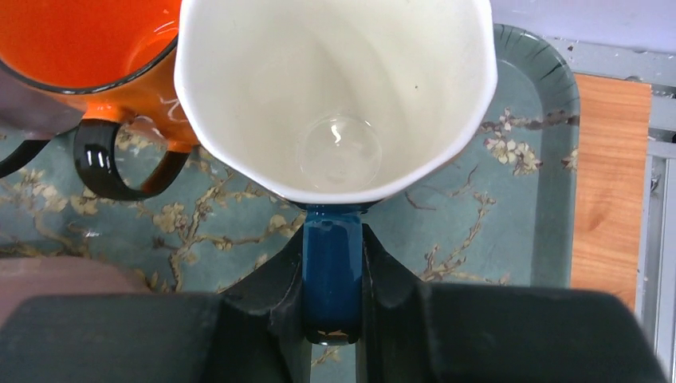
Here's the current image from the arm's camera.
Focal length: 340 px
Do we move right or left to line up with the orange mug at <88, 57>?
left
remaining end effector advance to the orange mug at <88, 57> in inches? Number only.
2.9
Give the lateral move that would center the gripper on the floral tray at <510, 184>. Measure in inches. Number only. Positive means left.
-4.2
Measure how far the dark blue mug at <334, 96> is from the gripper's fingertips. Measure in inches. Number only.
2.2
